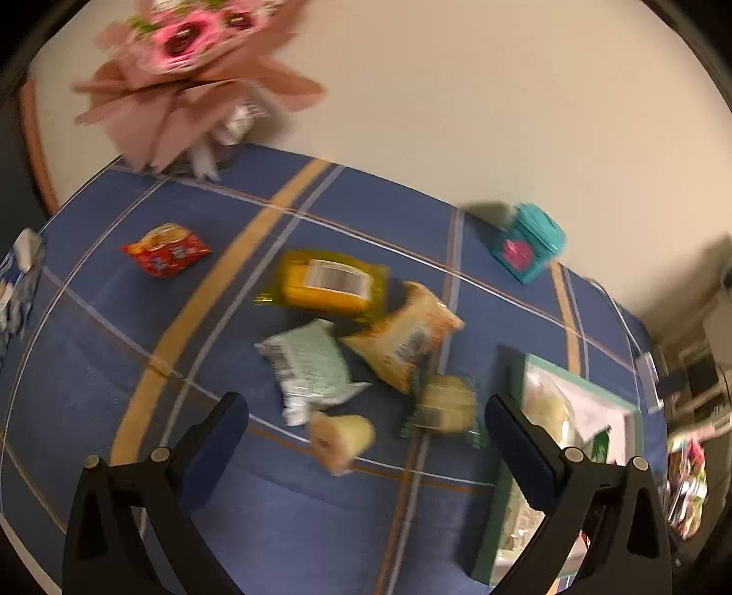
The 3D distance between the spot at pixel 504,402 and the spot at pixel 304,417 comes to 14.7cm.
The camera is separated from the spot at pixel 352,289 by 21.9cm.
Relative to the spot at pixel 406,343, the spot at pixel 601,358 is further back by 10.6cm.
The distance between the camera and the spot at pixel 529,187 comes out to 35.2cm.
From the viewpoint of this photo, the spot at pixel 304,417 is 19.4cm away.
